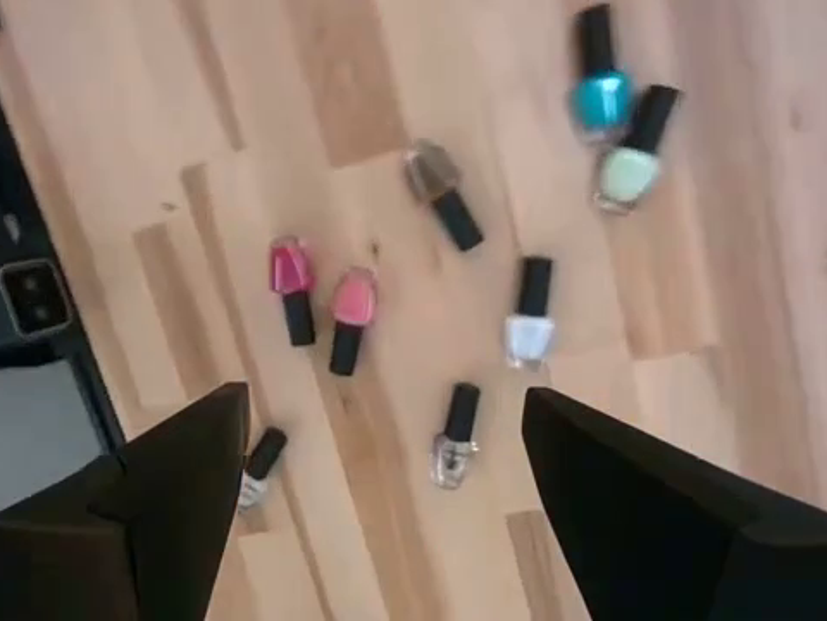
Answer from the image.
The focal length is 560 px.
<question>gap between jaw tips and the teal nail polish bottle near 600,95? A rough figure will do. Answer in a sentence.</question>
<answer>The distance from the fingertips to the teal nail polish bottle near 600,95 is 9 inches.</answer>
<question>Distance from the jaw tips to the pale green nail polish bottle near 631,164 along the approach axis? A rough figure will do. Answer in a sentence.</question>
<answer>Only counting the approach direction, the pale green nail polish bottle near 631,164 is forward of the fingertip plane by 7 inches.</answer>
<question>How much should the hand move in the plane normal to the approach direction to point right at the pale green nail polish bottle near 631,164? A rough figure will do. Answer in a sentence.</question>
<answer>The in-plane displacement from the gripper axis to the pale green nail polish bottle near 631,164 amounts to 5 inches right and 1 inch up.</answer>
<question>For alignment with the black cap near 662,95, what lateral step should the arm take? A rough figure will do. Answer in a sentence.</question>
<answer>The left-right offset of the black cap near 662,95 with respect to the end effector is 6 inches right.</answer>
